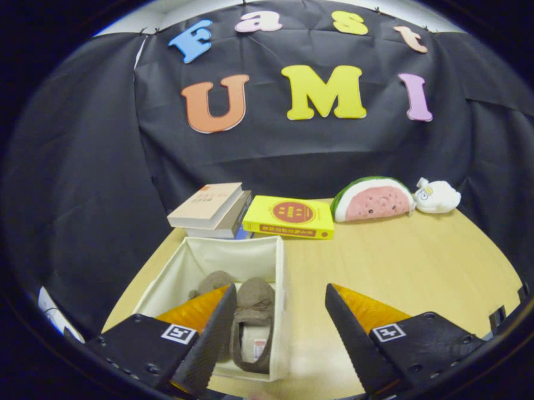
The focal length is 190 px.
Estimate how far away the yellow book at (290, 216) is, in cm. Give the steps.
Actual size ≈ 26.5 cm
Edge pixels: (246, 212), (332, 221)
Apparent size = sqrt((332 - 246)^2 + (221 - 212)^2) = 86 px
Distance = focal length * actual size / apparent size = 190 * 26.5 / 86 = 58.5 cm
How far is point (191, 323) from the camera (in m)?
0.07
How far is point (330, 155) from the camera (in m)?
0.82
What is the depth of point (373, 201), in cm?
57.3
